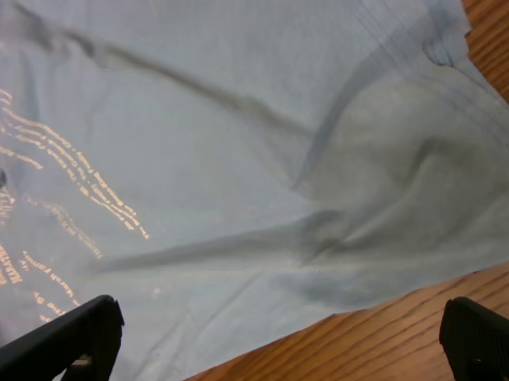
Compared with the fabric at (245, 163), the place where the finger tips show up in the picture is lower.
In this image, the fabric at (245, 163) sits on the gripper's left.
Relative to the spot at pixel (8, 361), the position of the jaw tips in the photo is higher.
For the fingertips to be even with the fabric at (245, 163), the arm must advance 6.4 inches.
